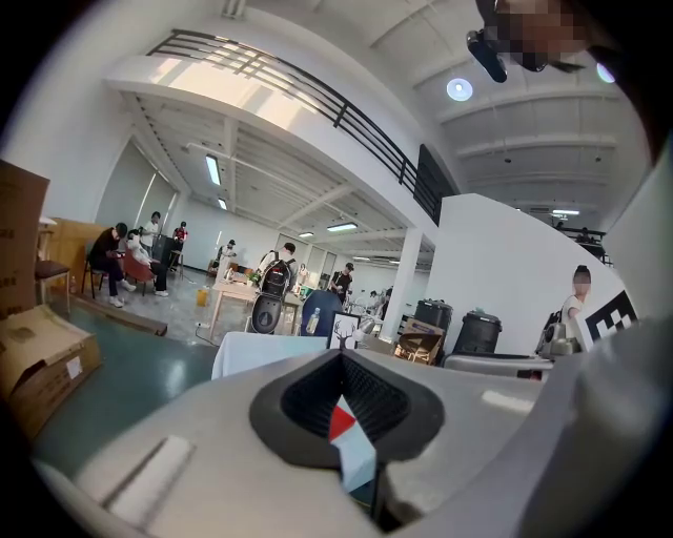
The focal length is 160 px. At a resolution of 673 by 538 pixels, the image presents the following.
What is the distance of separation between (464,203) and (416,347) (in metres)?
3.132

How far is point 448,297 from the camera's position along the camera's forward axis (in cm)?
267.5

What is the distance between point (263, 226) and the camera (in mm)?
4755

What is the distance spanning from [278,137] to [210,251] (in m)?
4.269

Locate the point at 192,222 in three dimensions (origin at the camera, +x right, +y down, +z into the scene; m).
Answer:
(-4.342, -1.422, 3.664)

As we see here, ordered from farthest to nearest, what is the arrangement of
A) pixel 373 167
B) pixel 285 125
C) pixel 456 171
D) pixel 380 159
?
1. pixel 456 171
2. pixel 380 159
3. pixel 373 167
4. pixel 285 125

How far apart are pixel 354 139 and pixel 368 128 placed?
1.317 ft

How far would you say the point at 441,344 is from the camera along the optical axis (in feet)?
7.036

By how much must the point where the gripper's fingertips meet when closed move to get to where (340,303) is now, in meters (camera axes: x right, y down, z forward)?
(0.010, 0.298, 1.528)

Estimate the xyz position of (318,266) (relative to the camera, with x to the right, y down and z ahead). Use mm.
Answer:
(-664, -108, 5145)

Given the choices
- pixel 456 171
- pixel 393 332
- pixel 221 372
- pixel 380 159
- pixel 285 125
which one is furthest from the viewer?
pixel 456 171

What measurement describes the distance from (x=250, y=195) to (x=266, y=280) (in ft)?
11.078

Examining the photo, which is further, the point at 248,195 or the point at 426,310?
the point at 248,195

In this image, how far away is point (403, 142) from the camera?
2.506m

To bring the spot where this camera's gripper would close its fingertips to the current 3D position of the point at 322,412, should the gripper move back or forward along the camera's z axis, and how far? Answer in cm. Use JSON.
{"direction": "back", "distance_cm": 3.3}

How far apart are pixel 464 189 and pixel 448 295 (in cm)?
360.4

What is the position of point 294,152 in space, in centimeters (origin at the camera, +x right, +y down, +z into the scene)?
(-63.1, -170.2, 196.3)

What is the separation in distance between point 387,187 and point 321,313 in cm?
200.9

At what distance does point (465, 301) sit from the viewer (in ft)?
7.928

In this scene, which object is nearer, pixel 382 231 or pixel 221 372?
pixel 221 372

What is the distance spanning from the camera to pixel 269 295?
167.8 centimetres

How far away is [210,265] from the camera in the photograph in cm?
410.7

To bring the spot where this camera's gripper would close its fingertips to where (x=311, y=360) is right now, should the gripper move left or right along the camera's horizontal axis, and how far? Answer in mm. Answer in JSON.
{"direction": "left", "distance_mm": 24}

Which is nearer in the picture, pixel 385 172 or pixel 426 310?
pixel 385 172

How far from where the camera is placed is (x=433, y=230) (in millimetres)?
3060

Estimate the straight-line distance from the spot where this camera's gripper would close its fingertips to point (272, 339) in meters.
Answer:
0.657

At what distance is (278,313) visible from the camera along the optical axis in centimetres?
172.3
